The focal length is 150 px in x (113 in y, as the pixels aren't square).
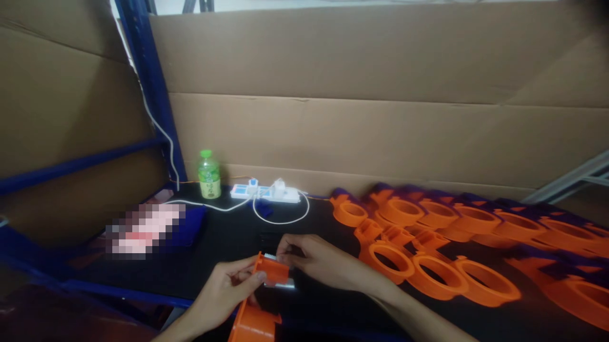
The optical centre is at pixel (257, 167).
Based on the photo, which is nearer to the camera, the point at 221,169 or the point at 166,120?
the point at 166,120

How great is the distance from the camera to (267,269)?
0.810ft

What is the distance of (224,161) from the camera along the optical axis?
51.4 centimetres

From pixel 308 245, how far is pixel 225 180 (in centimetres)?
39.2

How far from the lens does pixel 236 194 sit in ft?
1.640

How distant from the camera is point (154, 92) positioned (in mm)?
388

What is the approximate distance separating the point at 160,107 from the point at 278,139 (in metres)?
0.346

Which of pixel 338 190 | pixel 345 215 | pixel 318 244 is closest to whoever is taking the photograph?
pixel 318 244

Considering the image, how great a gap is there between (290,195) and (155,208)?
1.622 feet

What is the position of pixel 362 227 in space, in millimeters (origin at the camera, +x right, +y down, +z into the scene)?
(281, 212, 408)

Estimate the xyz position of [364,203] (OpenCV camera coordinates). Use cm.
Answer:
(36.2, 16.4, 51.9)

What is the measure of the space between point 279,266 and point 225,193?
33.8 centimetres

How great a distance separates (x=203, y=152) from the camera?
0.418 meters

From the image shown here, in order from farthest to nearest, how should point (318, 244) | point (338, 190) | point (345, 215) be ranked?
point (338, 190) → point (345, 215) → point (318, 244)

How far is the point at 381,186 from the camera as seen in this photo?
47.3 cm

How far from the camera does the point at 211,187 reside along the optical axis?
18.41 inches

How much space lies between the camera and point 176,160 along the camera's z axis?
52.4 cm

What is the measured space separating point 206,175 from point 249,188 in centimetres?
16.0

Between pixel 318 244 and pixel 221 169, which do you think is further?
pixel 221 169

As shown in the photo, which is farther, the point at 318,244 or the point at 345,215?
the point at 345,215

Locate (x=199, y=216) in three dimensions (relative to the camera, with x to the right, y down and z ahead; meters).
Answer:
(-0.151, 0.166, 0.393)

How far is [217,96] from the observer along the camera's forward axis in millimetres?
399

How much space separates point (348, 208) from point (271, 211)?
219mm
